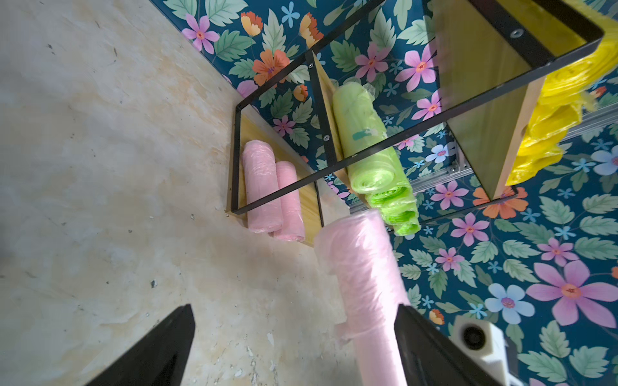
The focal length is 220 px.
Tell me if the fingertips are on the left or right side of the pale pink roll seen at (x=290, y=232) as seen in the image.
right

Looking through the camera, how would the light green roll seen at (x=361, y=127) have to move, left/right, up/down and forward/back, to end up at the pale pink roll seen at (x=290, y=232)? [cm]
8.7 centimeters to the left, then 13.1 centimeters down, then 9.4 centimeters forward

